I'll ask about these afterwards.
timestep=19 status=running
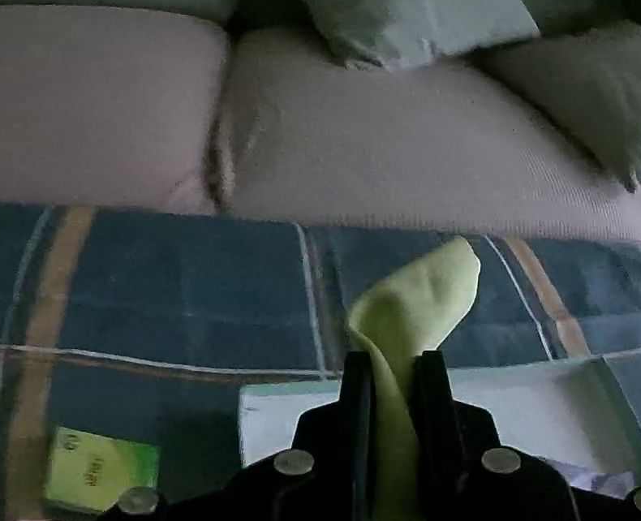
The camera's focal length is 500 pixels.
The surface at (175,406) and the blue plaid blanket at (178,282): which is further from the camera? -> Of the surface at (175,406) and the blue plaid blanket at (178,282), the more distant from the viewpoint is the blue plaid blanket at (178,282).
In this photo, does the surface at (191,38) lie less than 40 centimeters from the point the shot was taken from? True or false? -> false
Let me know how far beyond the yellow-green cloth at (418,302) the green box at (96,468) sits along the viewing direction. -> The front-to-back separation from the yellow-green cloth at (418,302) back to the green box at (96,468) is 10.4 centimeters.
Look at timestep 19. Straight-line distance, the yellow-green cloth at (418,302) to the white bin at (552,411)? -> The yellow-green cloth at (418,302) and the white bin at (552,411) sit about 27.3 centimeters from each other.
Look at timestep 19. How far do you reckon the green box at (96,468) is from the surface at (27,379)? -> Going straight from the green box at (96,468) to the surface at (27,379) covers 8.8 centimeters.
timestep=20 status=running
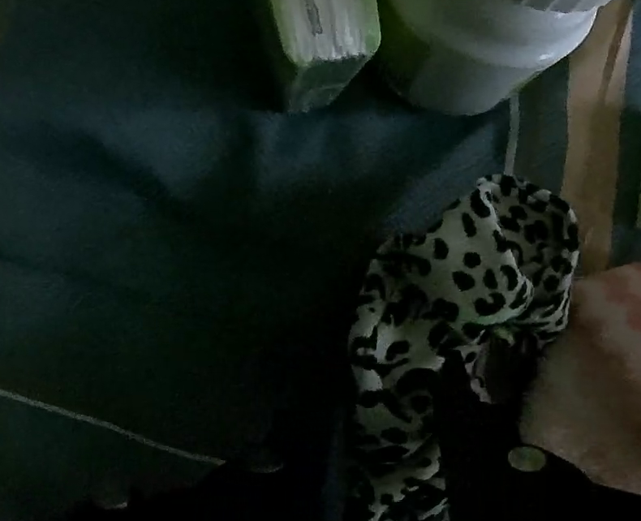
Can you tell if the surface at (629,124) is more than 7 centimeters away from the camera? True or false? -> true
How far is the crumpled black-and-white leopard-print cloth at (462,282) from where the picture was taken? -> Relative to the camera, the crumpled black-and-white leopard-print cloth at (462,282) sits at a depth of 10.6 centimeters.
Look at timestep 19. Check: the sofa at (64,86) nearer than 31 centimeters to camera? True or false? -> false
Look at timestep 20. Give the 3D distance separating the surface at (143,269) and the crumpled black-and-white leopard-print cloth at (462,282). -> The Euclidean distance from the surface at (143,269) to the crumpled black-and-white leopard-print cloth at (462,282) measures 9.0 centimeters.
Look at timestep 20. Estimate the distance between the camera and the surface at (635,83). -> The scene depth at the surface at (635,83) is 14.0 centimeters.
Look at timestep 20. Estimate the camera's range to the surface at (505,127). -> The surface at (505,127) sits 14.2 centimeters from the camera.
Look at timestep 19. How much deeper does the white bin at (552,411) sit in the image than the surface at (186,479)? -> The additional distance from the camera to the white bin at (552,411), beyond the surface at (186,479), is 7.2 centimeters.
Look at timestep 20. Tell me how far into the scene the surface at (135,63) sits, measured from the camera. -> From the lens, the surface at (135,63) is about 13.6 centimeters away.
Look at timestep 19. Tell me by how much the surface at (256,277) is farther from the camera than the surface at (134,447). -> The surface at (256,277) is farther from the camera than the surface at (134,447) by 13.1 centimeters.
